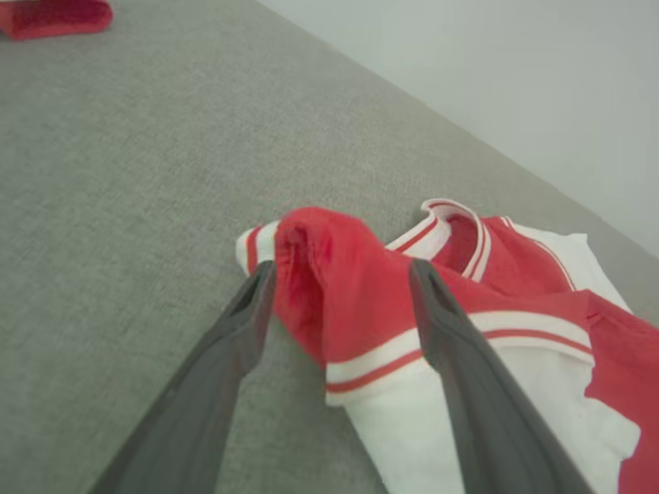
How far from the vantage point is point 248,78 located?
23.7 centimetres

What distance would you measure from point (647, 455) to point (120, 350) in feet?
0.87

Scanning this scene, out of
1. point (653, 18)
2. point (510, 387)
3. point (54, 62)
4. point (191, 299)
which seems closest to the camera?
point (510, 387)

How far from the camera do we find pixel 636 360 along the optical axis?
0.635 ft

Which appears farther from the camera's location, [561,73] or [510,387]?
[561,73]

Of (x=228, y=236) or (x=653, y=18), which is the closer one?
(x=228, y=236)

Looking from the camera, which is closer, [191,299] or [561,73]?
[191,299]

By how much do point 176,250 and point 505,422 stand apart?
0.14 metres

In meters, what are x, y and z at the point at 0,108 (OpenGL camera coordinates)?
(-0.152, 0.064, -0.152)

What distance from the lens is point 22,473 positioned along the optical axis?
9.8cm

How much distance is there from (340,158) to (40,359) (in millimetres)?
185

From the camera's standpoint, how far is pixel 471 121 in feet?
1.75

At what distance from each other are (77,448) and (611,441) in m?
0.24

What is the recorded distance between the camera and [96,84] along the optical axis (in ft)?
0.59

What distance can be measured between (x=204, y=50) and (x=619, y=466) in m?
0.35

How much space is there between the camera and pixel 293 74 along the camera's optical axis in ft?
0.87

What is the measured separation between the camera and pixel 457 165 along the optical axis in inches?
11.73

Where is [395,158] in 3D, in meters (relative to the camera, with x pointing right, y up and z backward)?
(0.051, 0.067, -0.256)

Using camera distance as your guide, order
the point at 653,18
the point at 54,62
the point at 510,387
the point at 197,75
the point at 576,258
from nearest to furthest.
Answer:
1. the point at 510,387
2. the point at 54,62
3. the point at 197,75
4. the point at 576,258
5. the point at 653,18

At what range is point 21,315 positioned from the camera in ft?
0.38

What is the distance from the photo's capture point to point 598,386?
18.1 centimetres

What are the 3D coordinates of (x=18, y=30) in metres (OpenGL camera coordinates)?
(-0.167, 0.117, -0.177)

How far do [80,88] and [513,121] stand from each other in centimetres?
55.3
